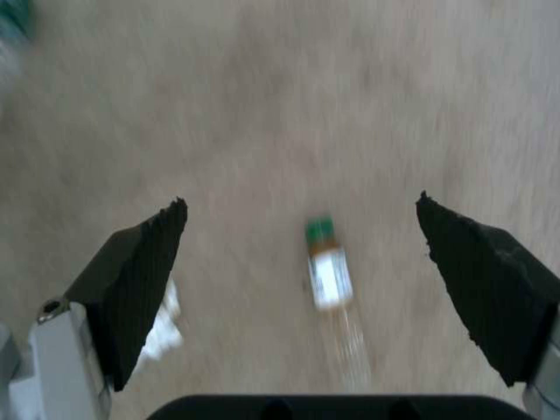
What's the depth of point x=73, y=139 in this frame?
about 44.8 cm
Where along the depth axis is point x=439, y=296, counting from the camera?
about 46.3 cm
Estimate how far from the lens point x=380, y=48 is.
about 53.4 cm
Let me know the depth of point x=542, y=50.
about 56.8 cm
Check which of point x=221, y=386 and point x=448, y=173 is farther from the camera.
point x=448, y=173
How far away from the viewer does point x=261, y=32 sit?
about 51.7 cm
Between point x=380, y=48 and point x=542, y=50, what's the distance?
about 33.8 cm
